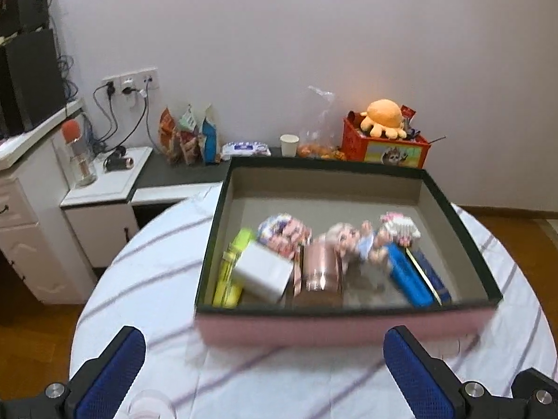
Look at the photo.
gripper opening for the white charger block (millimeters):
49
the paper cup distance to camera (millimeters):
1088
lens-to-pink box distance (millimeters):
397
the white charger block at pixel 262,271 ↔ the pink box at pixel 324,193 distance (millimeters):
189
